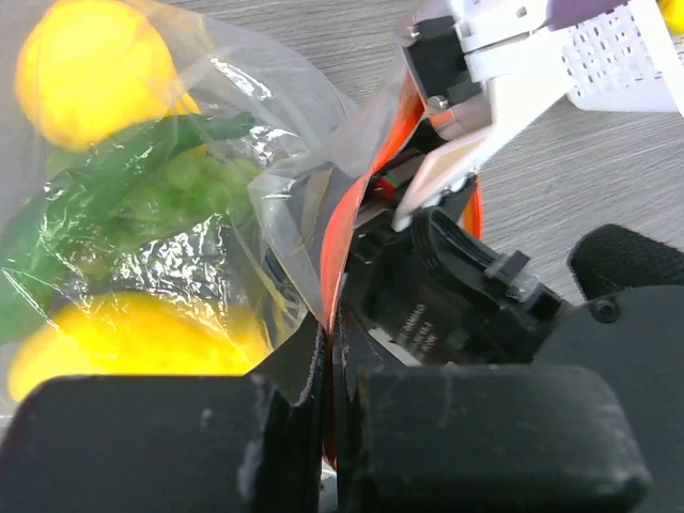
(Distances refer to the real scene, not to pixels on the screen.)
* **Euclidean distance pixel (658,32) to pixel (341,317):** 26.7 cm
* **measured depth of pixel (260,186):** 27.7 cm
* **pixel (341,317) depth value:** 12.4 cm
* **pixel (658,32) z distance from camera:** 24.3 cm
* **d(pixel (515,329), pixel (172,86)):** 23.6 cm
* **camera-to-pixel (192,124) distance:** 25.9 cm
* **pixel (172,86) z-depth:** 25.3 cm
